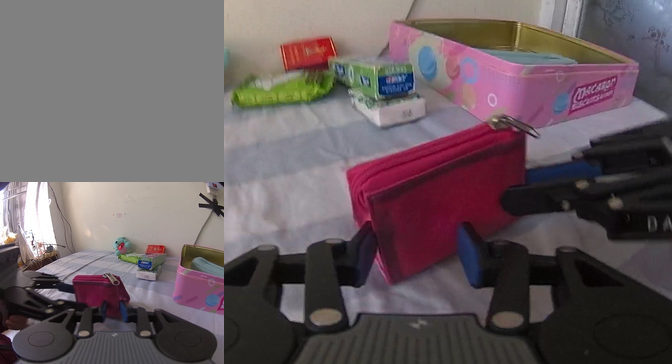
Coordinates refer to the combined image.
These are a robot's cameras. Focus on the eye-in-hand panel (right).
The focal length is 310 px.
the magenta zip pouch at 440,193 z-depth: 0.134 metres.
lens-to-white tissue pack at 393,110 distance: 0.270 metres.
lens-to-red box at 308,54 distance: 0.398 metres.
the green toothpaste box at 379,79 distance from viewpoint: 0.252 metres.
